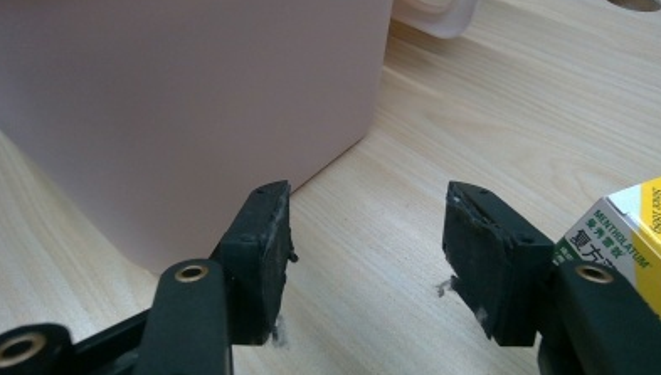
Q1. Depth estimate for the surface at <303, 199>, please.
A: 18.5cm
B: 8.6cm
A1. A

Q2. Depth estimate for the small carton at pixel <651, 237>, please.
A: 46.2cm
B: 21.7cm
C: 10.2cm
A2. C

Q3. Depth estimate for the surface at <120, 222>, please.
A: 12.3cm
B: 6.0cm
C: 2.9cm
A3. A

